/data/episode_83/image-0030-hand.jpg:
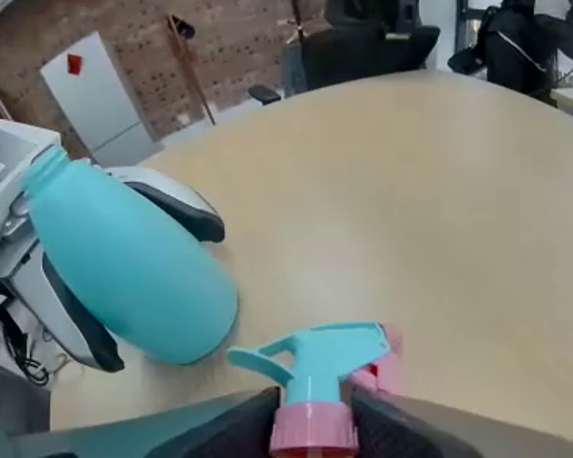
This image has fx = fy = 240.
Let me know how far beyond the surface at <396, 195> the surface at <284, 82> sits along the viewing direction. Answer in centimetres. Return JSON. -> {"answer_cm": 239.6}
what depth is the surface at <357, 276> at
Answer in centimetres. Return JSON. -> {"answer_cm": 18.5}
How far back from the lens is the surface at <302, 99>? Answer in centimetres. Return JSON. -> {"answer_cm": 56.2}
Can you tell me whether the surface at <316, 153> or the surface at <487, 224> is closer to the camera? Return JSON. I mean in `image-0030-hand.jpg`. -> {"answer": "surface at <487, 224>"}
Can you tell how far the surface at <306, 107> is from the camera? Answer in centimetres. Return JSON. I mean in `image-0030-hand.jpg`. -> {"answer_cm": 50.9}
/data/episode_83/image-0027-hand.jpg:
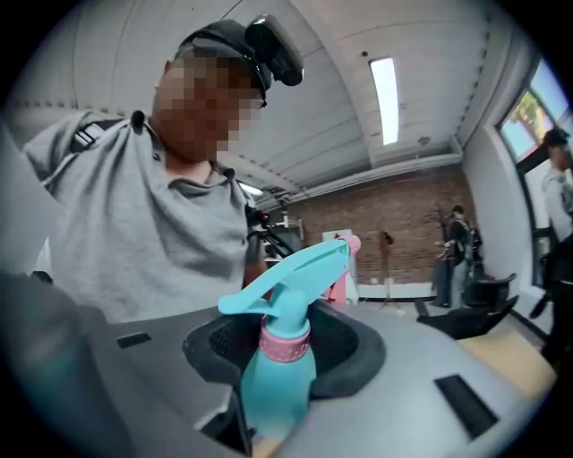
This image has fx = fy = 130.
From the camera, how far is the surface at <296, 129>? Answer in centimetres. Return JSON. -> {"answer_cm": 169.1}
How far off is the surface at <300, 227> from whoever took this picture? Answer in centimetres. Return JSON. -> {"answer_cm": 356.5}
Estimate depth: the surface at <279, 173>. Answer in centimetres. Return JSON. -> {"answer_cm": 293.2}
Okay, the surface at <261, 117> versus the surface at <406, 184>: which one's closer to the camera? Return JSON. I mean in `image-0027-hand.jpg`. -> {"answer": "surface at <261, 117>"}
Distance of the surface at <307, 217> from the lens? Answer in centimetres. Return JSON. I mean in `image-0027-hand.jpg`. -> {"answer_cm": 352.3}
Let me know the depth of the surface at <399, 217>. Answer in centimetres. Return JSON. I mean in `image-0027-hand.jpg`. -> {"answer_cm": 223.2}
